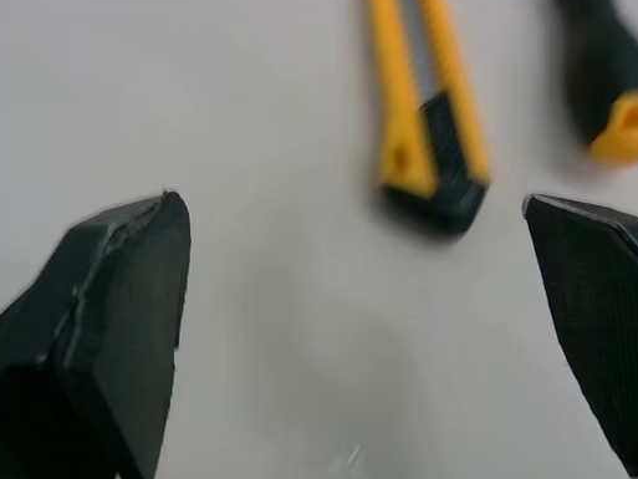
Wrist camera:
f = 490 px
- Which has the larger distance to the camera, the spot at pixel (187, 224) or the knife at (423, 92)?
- the knife at (423, 92)
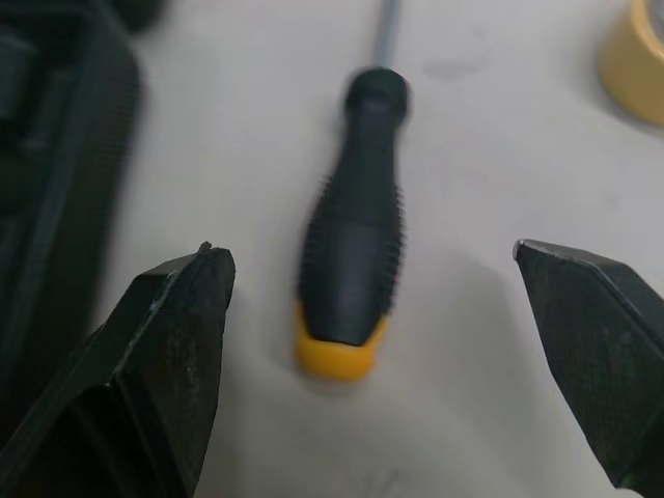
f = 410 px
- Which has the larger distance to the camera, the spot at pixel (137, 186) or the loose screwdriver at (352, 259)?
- the spot at pixel (137, 186)
